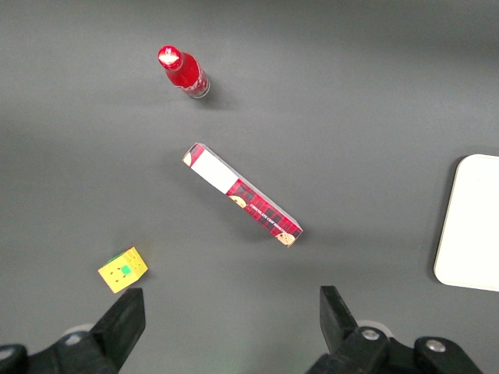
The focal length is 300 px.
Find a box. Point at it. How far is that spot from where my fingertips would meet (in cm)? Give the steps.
Where the fingertips would meet: pixel (229, 287), depth ≈ 16.3 cm
Box: pixel (199, 159), depth ≈ 49.5 cm
Ahead = object depth - fingertip depth = 49.5 - 16.3 = 33.2 cm
Right of the fingertips ≈ -7.2 cm
Down from the fingertips ≈ -10.4 cm
Straight-line distance = √(ahead² + right² + down²) = √(33.2² + (-7.2)² + (-10.4)²) = 35.5 cm
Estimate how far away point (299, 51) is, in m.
0.532
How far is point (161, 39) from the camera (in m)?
0.531
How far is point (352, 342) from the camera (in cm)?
10.0
